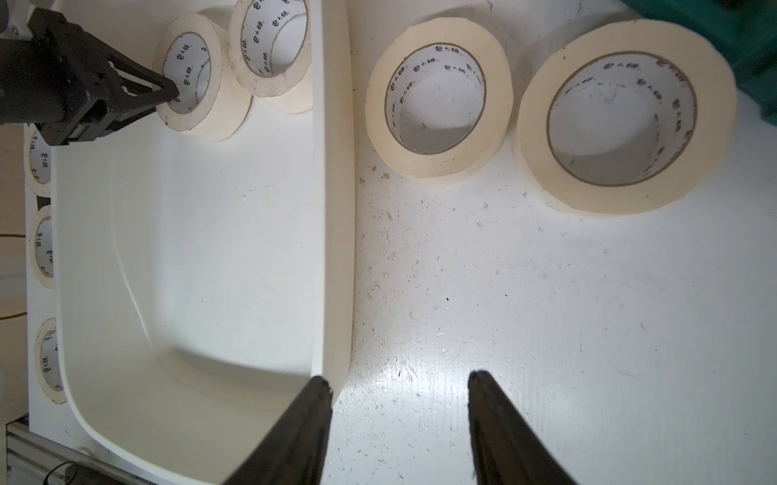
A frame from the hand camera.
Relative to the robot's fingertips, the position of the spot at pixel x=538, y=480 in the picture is lower.
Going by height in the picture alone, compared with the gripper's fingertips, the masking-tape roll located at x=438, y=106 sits higher.
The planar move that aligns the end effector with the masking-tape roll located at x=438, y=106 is 35 mm right and 78 mm up.
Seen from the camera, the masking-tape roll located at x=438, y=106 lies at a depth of 246 mm.
